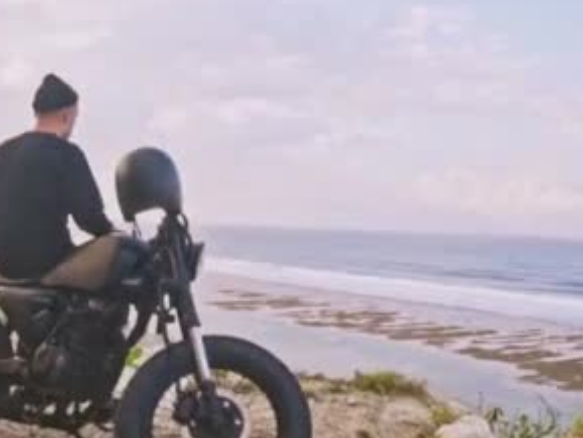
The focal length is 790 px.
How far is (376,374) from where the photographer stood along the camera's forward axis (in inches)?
403

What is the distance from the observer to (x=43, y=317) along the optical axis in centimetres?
445

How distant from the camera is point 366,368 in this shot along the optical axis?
55.0ft

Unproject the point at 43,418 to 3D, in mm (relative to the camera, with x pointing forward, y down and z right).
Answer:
(4501, 1160, -1443)

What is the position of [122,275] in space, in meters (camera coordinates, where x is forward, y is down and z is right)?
(4.30, 0.31, -0.93)

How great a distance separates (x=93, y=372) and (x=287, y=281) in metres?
36.7

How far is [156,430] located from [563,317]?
27.1 metres

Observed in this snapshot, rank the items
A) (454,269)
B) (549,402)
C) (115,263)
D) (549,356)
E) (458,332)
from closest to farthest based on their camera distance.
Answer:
(115,263), (549,402), (549,356), (458,332), (454,269)

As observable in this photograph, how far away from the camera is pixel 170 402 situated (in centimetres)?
431

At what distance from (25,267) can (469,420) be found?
459cm

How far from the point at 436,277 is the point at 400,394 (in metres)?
41.7

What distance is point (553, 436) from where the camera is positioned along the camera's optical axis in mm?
9126

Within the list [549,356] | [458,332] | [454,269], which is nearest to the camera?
[549,356]

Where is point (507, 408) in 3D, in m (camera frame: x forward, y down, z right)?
(13.39, 3.22, 3.66)

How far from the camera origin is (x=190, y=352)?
13.5ft

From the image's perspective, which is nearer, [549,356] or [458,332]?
[549,356]

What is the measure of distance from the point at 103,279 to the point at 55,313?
44cm

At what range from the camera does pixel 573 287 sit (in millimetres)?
46422

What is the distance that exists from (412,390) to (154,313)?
247 inches

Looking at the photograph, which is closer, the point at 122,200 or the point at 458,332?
the point at 122,200

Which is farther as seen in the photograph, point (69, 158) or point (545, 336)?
point (545, 336)

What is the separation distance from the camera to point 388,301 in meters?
32.3

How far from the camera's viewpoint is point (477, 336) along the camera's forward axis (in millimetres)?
23079
